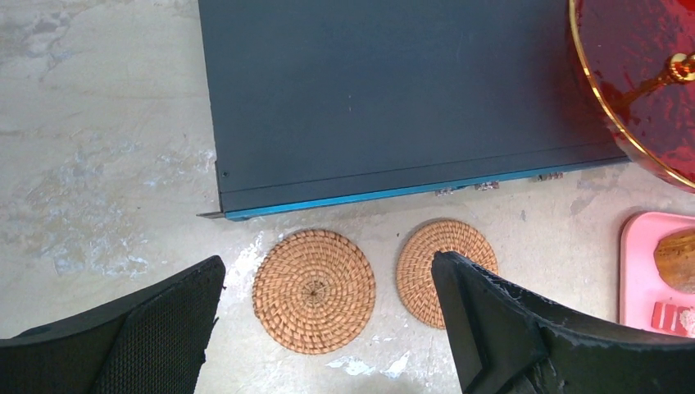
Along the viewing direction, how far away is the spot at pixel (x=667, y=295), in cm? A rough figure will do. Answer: 35 centimeters
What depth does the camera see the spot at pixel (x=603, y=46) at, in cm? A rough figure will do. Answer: 26 centimeters
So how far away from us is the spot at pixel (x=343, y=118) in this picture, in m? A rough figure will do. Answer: 0.29 meters
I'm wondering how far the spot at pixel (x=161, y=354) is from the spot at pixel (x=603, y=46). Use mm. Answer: 332 millimeters
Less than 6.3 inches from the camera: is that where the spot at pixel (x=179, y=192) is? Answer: no
